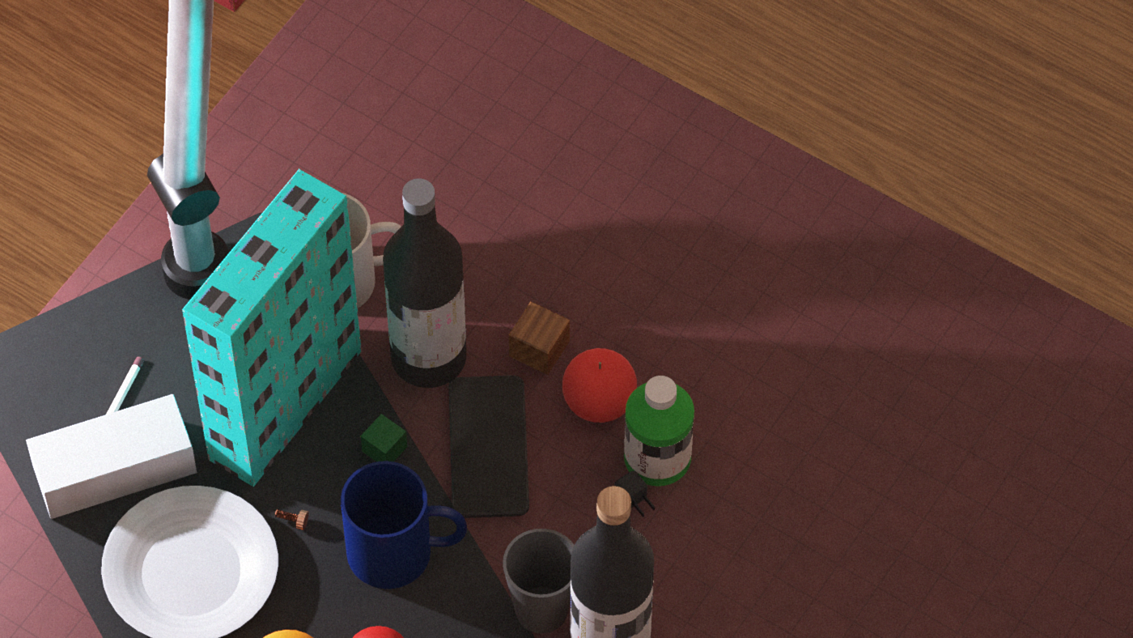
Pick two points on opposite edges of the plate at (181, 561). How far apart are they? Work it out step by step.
True span ≈ 16.8 cm
Edges: (102, 561), (277, 561)
Span in pixels = 277 − 102 = 175 px
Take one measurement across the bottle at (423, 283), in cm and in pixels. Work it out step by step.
True span ≈ 7.4 cm
Edges: (385, 285), (463, 281)
Span in pixels = √((463 − 385)² + (285 − 281)²) = 78 px
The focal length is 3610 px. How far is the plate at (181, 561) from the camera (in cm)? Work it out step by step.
Distance = focal length × true span ÷ span in pixels = 3610 × 16.8 ÷ 175 = 346.6 cm
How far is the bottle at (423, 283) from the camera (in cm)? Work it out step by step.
Distance = focal length × true span ÷ span in pixels = 3610 × 7.4 ÷ 78 = 342.5 cm
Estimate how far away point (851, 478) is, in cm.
354.2
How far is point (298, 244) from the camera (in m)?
3.34
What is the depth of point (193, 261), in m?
3.60
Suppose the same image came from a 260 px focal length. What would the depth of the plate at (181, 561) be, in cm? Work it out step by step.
Distance = focal length × true span ÷ span in pixels = 260 × 16.8 ÷ 175 = 25.0 cm
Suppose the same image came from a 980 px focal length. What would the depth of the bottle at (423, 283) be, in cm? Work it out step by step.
Distance = focal length × true span ÷ span in pixels = 980 × 7.4 ÷ 78 = 93.0 cm
